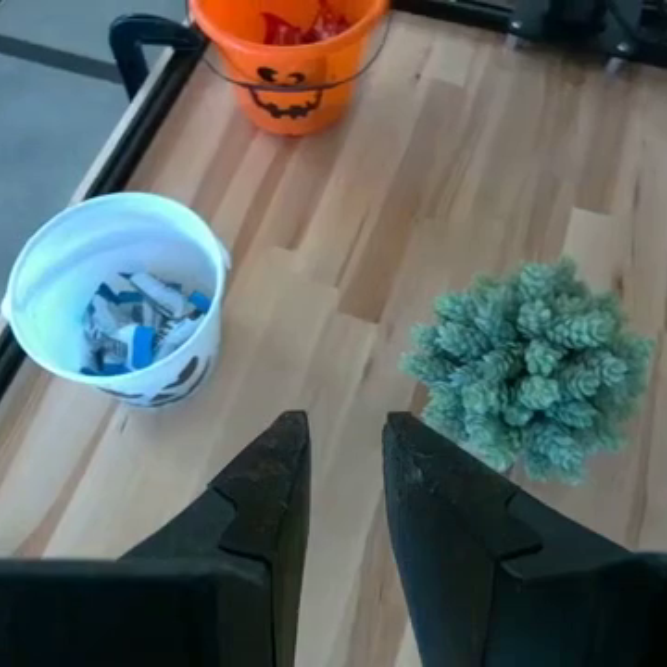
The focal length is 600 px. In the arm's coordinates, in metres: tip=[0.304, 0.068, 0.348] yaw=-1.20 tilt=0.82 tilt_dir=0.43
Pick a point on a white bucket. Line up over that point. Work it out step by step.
White bucket: at (130, 232)
Where the gripper would land: (343, 590)
Offset right in the picture ≈ -0.156 m
Offset up in the picture ≈ 0.250 m
Picture right, in the arm's axes = (cos(yaw), sin(yaw)) = (cos(-1.20), sin(-1.20)) = (0.362, -0.932)
Picture up, in the arm's axes = (-sin(yaw), cos(yaw)) = (0.932, 0.362)
Move = offset right * picture right + offset up * picture up = -0.156 * (0.362, -0.932) + 0.250 * (0.932, 0.362) = (0.177, 0.236) m
Goal = tip + move = (0.304, 0.068) + (0.177, 0.236) = (0.481, 0.304) m
Length of the move = sqrt(0.177^2 + 0.236^2) = 0.295 m
Lined up already (within 0.02 m)? 0.295 >= 0.02, so no
